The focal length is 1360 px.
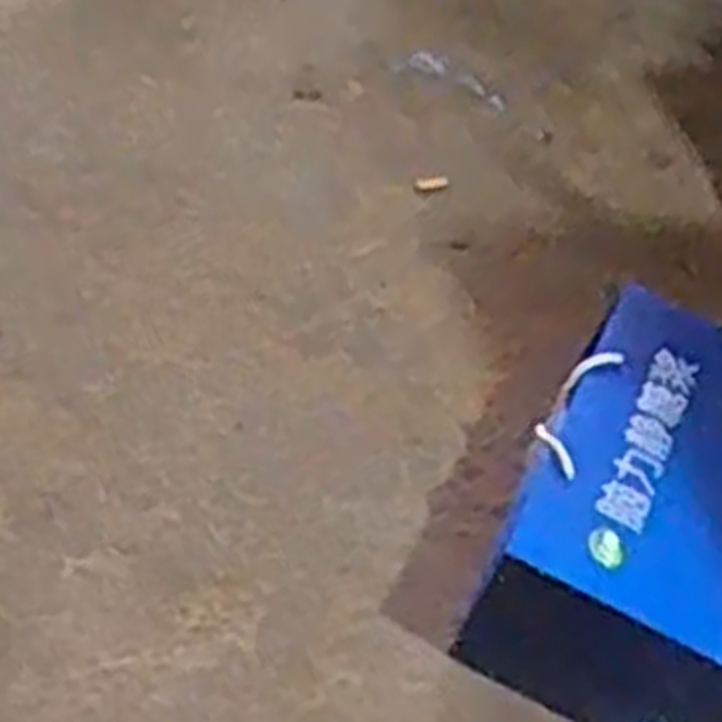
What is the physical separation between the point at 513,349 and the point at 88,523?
43.8 cm

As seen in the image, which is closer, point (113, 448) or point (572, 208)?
point (113, 448)

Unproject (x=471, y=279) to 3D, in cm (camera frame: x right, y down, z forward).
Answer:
(10.5, -7.9, 133.2)

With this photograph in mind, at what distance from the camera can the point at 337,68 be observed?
4.946 feet

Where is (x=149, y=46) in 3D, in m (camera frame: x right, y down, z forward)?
(-0.241, -0.359, 1.523)

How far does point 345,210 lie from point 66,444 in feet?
1.38

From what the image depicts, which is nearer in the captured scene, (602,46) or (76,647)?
(76,647)

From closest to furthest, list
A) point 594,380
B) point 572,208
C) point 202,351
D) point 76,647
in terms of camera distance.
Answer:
point 76,647 < point 594,380 < point 202,351 < point 572,208

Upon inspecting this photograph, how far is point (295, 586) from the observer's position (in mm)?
1057

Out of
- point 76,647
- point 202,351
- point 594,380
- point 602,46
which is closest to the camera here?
point 76,647

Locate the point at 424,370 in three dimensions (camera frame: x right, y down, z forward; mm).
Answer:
(55, 8, 1239)

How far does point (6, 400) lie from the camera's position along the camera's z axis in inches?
43.61

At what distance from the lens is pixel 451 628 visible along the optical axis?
1062 mm

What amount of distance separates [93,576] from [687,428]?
45.8 cm

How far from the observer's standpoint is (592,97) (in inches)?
60.67

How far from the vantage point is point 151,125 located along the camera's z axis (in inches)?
55.72

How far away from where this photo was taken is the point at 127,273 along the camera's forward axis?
48.53 inches

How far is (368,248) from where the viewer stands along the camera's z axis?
1342 mm

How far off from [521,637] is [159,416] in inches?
13.40

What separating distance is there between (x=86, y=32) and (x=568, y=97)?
0.55 metres

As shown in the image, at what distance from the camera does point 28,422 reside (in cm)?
109.9

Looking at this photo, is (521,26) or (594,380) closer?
(594,380)

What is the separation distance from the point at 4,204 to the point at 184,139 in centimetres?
22.9
